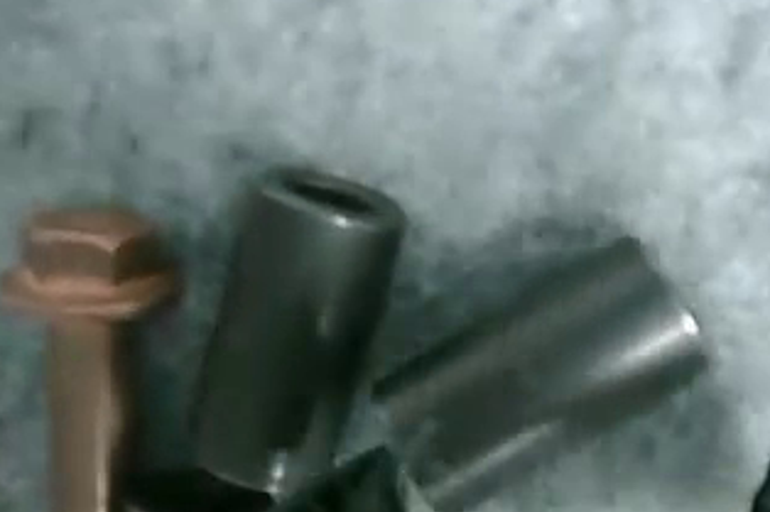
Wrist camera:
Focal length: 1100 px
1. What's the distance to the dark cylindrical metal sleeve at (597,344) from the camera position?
4.7 inches
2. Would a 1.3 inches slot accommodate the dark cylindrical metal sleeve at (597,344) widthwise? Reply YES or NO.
YES
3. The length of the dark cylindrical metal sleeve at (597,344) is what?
1.4 inches
